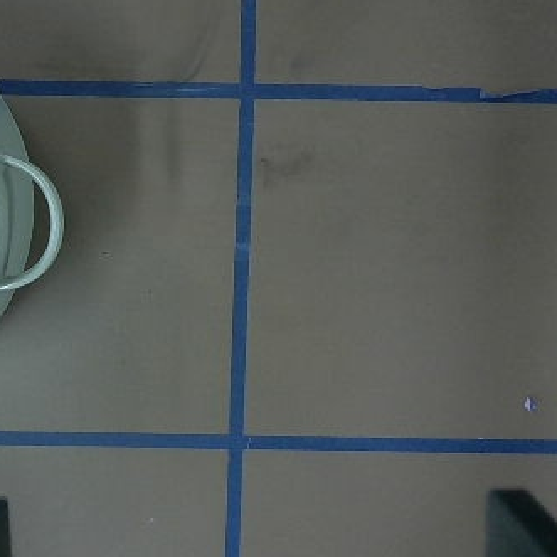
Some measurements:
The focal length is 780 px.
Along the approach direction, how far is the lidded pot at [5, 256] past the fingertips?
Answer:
28.0 centimeters.
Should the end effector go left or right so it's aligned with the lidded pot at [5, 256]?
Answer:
Left.
